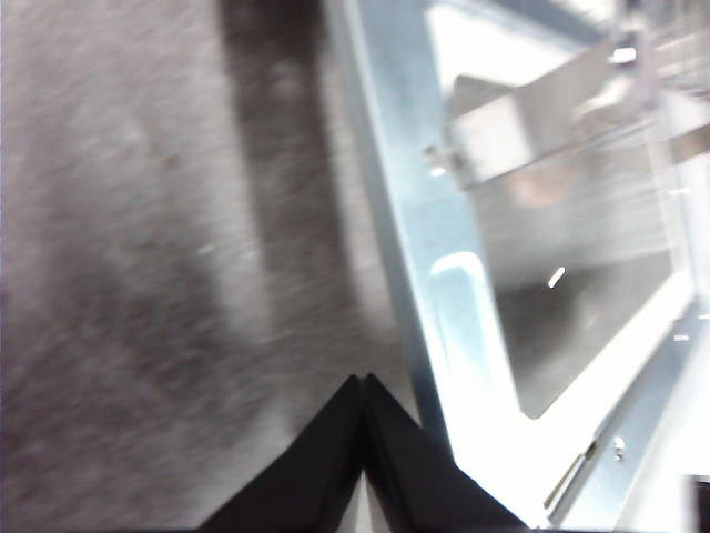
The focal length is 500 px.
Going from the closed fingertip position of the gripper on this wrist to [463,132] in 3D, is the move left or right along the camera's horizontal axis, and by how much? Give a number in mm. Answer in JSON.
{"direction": "right", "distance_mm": 24}

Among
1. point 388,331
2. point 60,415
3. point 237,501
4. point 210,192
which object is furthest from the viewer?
point 388,331

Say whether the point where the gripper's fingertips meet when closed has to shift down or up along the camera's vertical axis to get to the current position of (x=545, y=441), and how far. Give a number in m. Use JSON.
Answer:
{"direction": "down", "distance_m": 0.025}

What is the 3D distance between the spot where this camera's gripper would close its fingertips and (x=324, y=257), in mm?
45

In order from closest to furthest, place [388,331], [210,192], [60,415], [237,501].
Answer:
1. [237,501]
2. [60,415]
3. [210,192]
4. [388,331]

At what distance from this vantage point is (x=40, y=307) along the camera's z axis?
95mm

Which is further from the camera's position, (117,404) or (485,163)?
(485,163)

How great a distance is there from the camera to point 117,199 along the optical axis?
107 millimetres

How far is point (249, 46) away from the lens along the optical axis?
5.34 inches

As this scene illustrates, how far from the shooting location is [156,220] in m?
0.11

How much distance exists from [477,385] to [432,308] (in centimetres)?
2.1

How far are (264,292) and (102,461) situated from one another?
0.05 m

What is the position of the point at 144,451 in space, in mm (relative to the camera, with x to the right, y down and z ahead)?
(-46, 39, 107)

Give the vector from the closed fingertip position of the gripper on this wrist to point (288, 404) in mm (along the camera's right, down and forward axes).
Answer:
(-21, 8, 14)

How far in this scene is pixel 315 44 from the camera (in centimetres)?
15.5

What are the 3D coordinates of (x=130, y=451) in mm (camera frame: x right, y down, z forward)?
(-48, 38, 105)

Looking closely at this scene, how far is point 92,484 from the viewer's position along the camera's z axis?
9.9 centimetres

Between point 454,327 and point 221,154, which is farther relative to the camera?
point 221,154

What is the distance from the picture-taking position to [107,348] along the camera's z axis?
103mm

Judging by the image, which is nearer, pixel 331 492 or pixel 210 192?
pixel 331 492

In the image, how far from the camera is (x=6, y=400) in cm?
8.9

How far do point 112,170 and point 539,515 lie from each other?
0.13 meters

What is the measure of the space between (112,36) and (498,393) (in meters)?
0.12

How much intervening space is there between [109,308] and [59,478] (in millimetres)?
33

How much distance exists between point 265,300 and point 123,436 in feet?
0.15

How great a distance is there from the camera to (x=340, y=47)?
0.10 m

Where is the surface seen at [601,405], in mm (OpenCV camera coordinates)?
(90, 52, 191)
